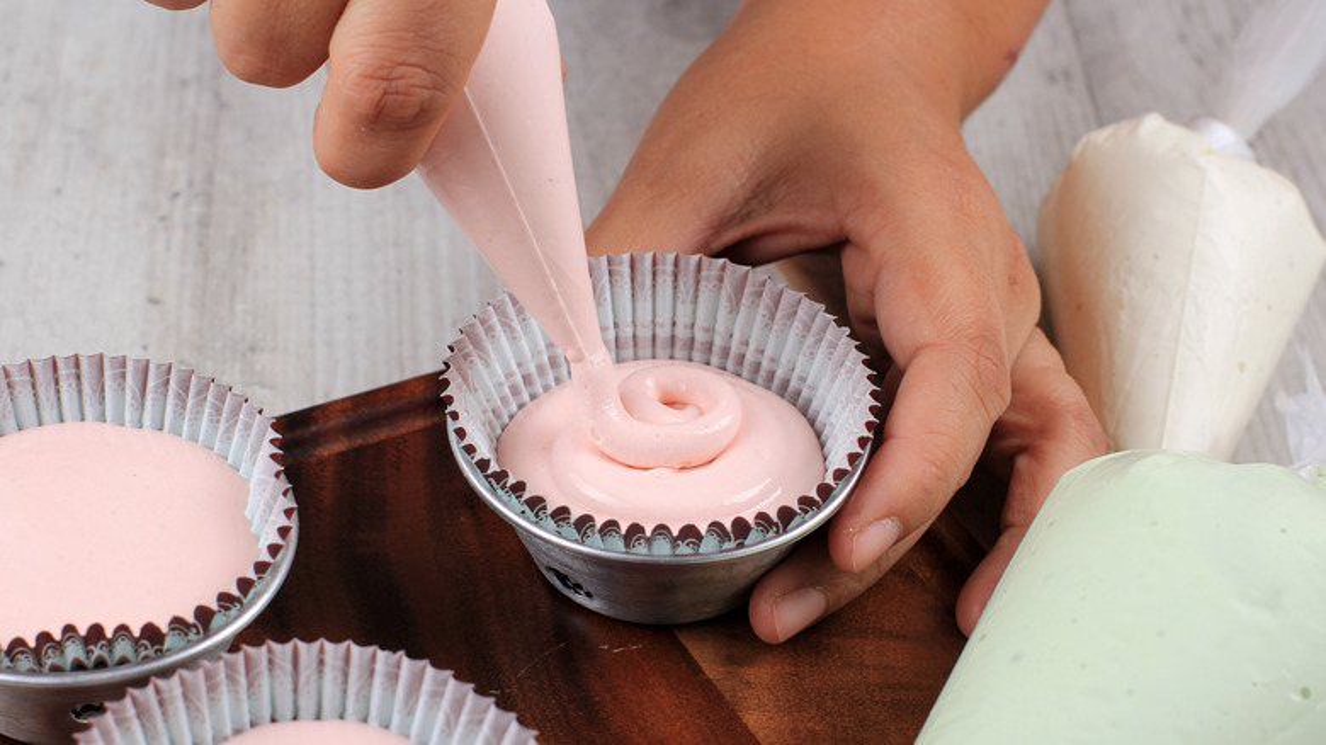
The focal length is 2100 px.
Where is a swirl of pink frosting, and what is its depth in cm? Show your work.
Position in the image: (670, 412)
Opposite edges: (500, 446), (820, 449)
Span in pixels = √((820 - 500)² + (449 - 446)²) = 320 px
True span ≈ 5.4 cm
Distance = focal length · true span / span in pixels = 2100 · 5.4 / 320 = 35.4 cm
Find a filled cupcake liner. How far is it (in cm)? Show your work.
Position in the image: (674, 332)
Opposite edges: (442, 393), (871, 373)
Span in pixels = √((871 - 442)² + (393 - 373)²) = 429 px
True span ≈ 7.7 cm
Distance = focal length · true span / span in pixels = 2100 · 7.7 / 429 = 37.7 cm
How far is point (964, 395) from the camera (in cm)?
36.4
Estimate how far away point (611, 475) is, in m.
0.35
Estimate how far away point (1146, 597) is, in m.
0.30
